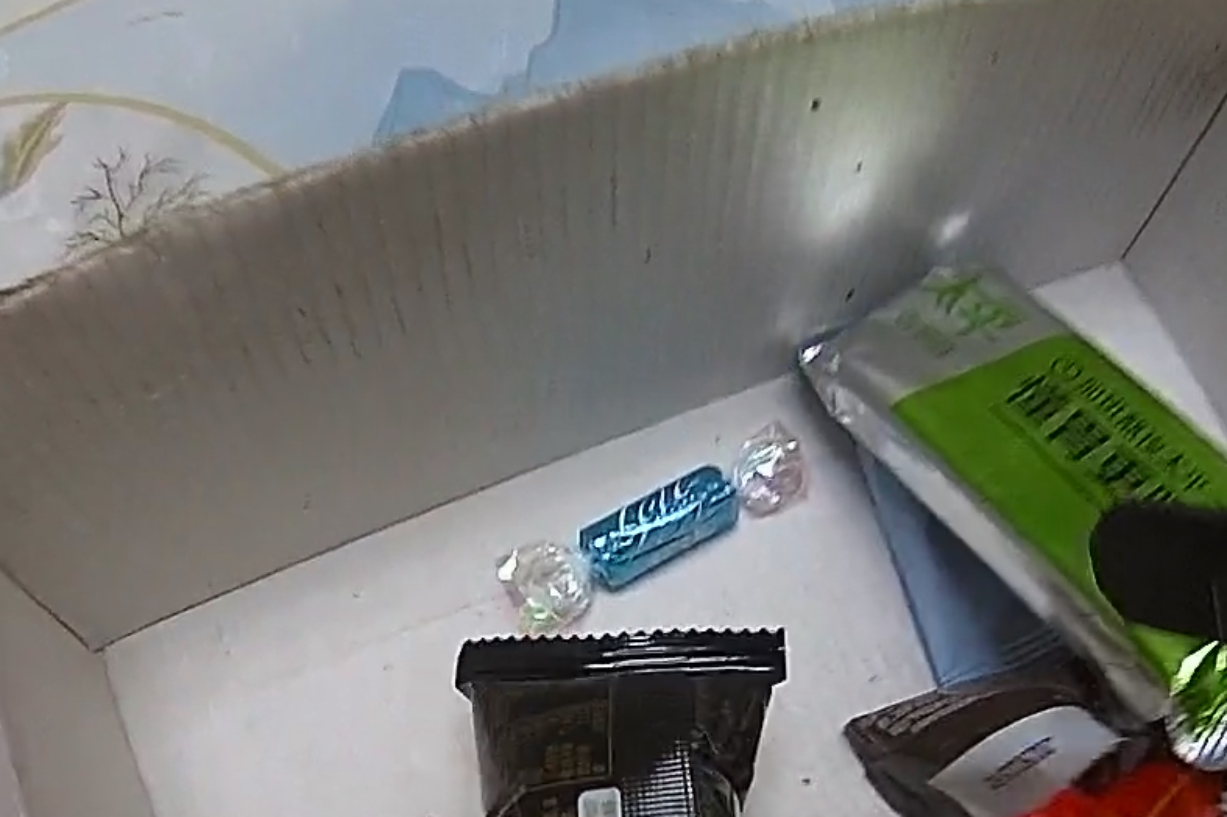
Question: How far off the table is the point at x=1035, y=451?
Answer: 2.0 in

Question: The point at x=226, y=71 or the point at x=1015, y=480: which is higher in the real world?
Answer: The point at x=1015, y=480

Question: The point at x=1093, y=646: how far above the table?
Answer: 2.2 in

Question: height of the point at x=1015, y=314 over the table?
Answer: 1.8 in

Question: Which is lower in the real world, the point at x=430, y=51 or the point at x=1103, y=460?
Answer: The point at x=430, y=51

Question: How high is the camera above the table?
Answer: 9.2 in

